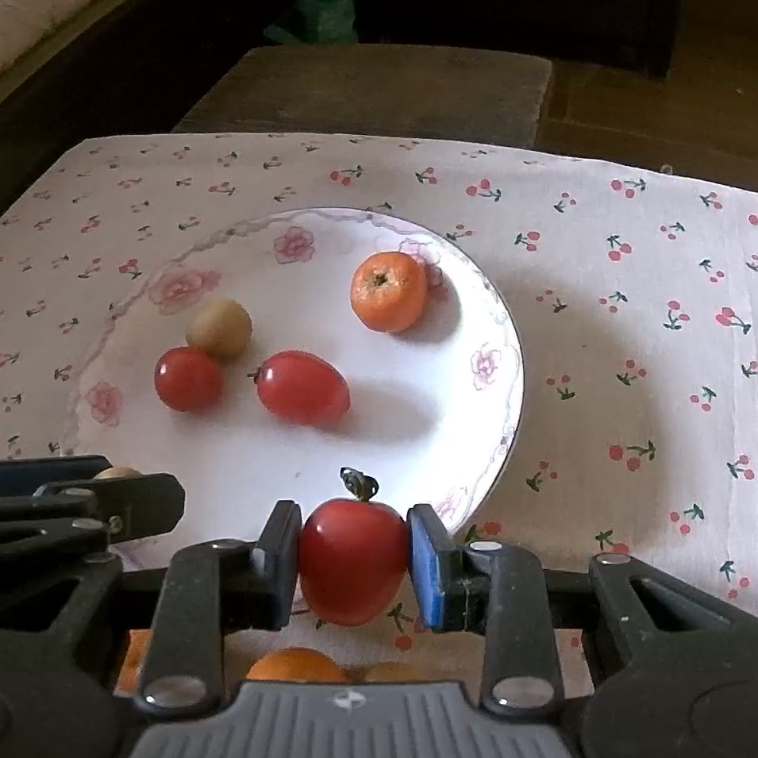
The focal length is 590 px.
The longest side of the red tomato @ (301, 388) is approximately 3.8 cm.
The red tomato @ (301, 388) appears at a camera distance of 22.5 cm.
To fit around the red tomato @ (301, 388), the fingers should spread 2.7 cm.
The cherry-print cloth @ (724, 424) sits 21.1 cm from the camera.
